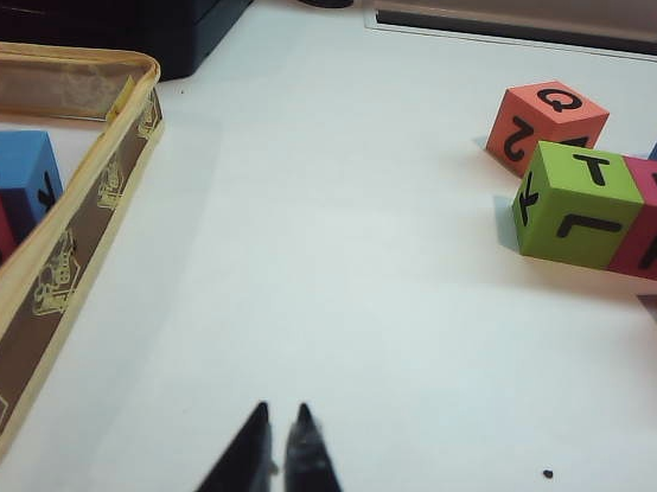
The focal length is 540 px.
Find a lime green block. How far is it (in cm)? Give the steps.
Pixel: (576, 206)
Opposite edges: (517, 194), (634, 216)
Apparent size = sqrt((634 - 517)^2 + (216 - 194)^2) = 119 px
Physical size ≈ 6.7 cm
Depth = focal length * physical size / apparent size = 540 * 6.7 / 119 = 30.4 cm
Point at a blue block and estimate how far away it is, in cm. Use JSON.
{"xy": [10, 165], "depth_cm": 24.7}
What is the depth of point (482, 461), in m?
0.216
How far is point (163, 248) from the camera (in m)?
0.289
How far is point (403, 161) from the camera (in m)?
0.386
